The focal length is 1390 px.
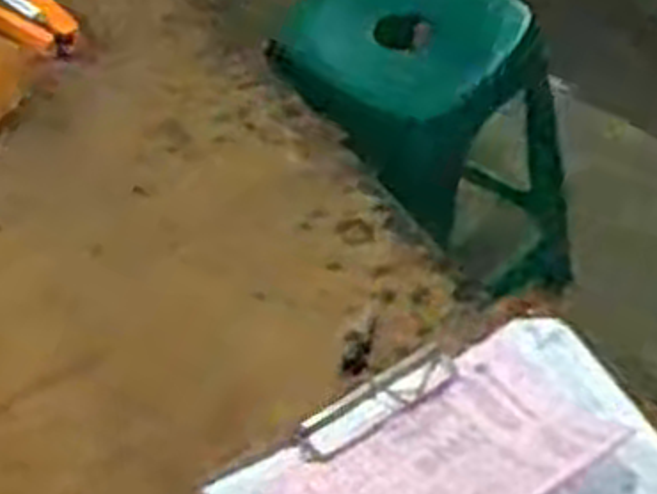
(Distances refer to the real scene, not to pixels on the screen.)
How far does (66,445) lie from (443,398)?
218mm

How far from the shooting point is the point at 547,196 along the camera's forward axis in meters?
1.747

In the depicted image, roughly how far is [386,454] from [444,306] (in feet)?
0.522

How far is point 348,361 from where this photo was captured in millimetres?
806

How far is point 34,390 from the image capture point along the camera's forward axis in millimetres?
821

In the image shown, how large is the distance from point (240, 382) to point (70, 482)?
114 mm

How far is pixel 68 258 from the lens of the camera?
0.883 metres

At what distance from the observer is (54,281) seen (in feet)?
2.861

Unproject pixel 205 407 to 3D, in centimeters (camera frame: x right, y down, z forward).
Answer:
(-7.2, 9.3, 81.5)

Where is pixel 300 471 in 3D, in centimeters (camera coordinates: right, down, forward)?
(-1.4, 11.2, 71.3)

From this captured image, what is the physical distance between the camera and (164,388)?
824 mm

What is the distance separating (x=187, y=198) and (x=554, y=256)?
0.941 m

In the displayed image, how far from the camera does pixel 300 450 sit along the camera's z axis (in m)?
0.721

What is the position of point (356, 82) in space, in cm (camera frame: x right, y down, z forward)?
(3.1, -18.5, 157.1)

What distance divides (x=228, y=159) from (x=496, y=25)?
0.659m

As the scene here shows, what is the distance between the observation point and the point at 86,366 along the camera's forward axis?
832mm

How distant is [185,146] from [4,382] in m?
0.216

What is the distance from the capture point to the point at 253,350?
2.754 ft
